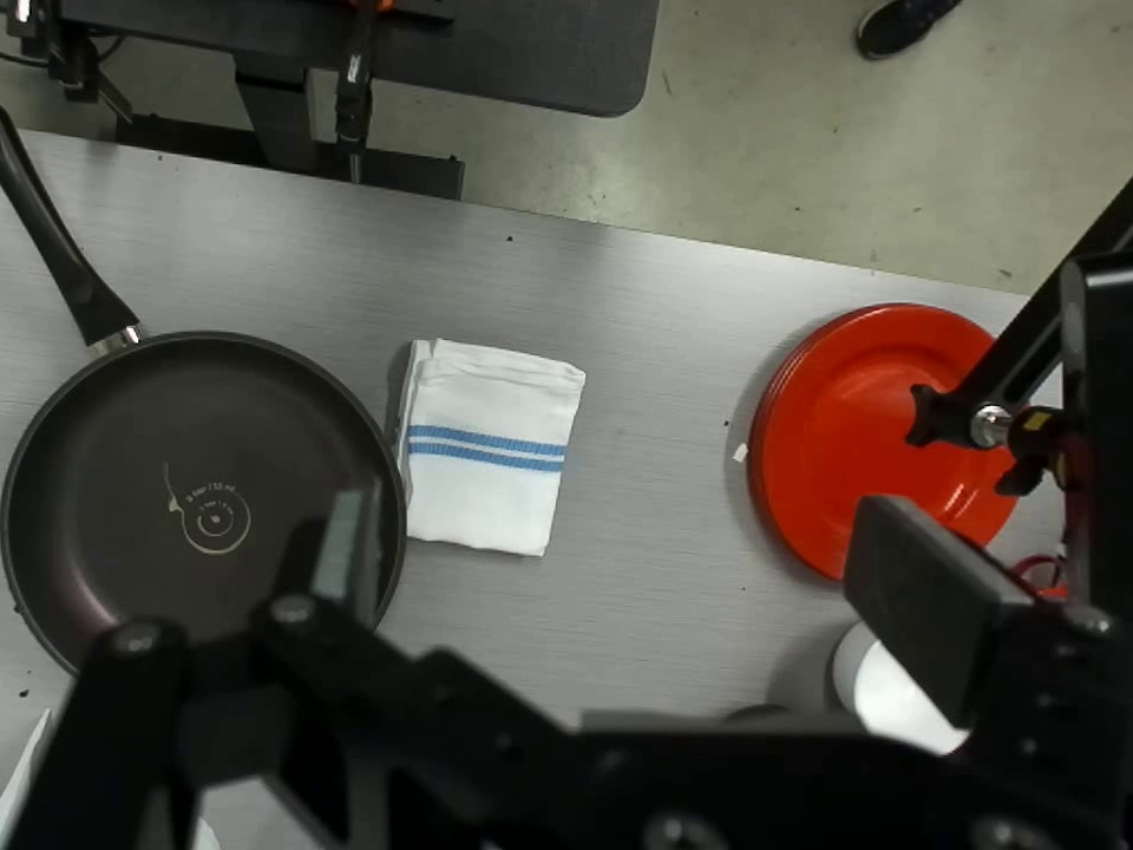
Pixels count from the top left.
Width-wise, the white cloth towel seen at (489, 397) comes in at 0.139 metres.
